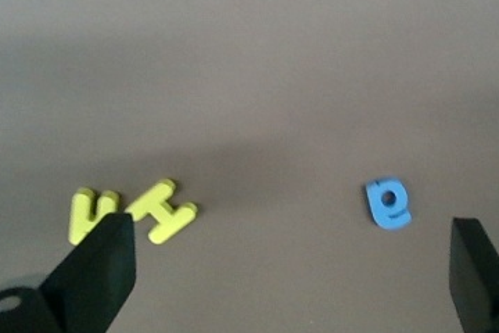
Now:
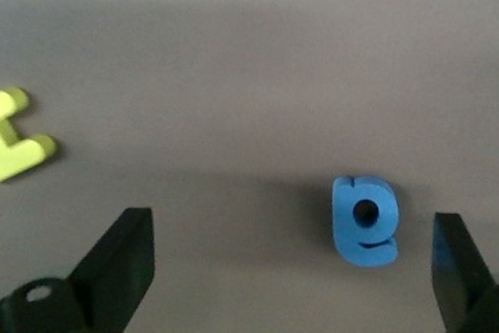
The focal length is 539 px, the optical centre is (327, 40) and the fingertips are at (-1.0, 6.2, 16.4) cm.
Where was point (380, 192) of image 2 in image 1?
[394, 184]
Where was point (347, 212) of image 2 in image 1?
[377, 200]
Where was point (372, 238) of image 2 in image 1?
[394, 211]
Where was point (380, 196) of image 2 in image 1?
[395, 187]
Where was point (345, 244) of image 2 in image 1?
[380, 218]
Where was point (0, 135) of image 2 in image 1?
[165, 209]
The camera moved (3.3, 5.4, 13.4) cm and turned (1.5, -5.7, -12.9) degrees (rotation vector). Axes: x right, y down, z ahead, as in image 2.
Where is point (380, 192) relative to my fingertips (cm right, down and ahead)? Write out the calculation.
Same point in image 1: (394, 184)
Lens distortion: small
Corrected for the turn = (394, 184) rotated by (-1.5, 5.7, 12.9) degrees = (413, 219)
Shift in x = 413 - 380 = 33 px
Pixels from centre = 413 - 327 = 86 px
Depth = (focal length * move right - pixels from centre * move ahead) / shift = (539 * 3.3 - 86 * 13.4) / 33 = (1778.7 - 1152.4) / 33 = 626.3 / 33 = 19.0 cm
Right of the camera = (x - centre x) * depth / focal length = (380 - 327) * 19.0 / 539 = 1.9 cm
Down from the camera = (y - centre y) * depth / focal length = (192 - 40) * 19.0 / 539 = 5.4 cm
Offset = (right, down, depth) - fingertips = (1.9, 5.4, 19.0) - (-1.0, 6.2, 16.4) = (2.9, -0.8, 2.6) cm
Between the fingers? no
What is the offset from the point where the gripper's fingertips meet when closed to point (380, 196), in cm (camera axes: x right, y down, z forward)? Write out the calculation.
Same point in image 1: (395, 187)
Lens distortion: small
Corrected for the turn = (395, 187) rotated by (-1.5, 5.7, 12.9) degrees = (413, 222)
Shift in x = 413 - 380 = 33 px
Pixels from centre = 413 - 327 = 86 px
Depth = (focal length * move right - pixels from centre * move ahead) / shift = (539 * 3.3 - 86 * 13.4) / 33 = (1778.7 - 1152.4) / 33 = 626.3 / 33 = 19.0 cm
Right of the camera = (x - centre x) * depth / focal length = (380 - 327) * 19.0 / 539 = 1.9 cm
Down from the camera = (y - centre y) * depth / focal length = (196 - 40) * 19.0 / 539 = 5.5 cm
Offset = (right, down, depth) - fingertips = (1.9, 5.5, 19.0) - (-1.0, 6.2, 16.4) = (2.9, -0.7, 2.6) cm
Between the fingers? no
